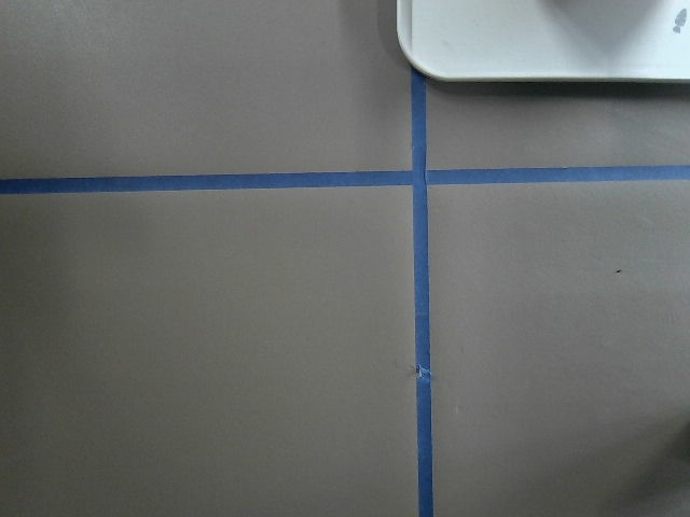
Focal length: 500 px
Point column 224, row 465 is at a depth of 346 mm.
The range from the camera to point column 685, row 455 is 351 mm.
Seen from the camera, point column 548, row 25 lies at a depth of 334 mm.
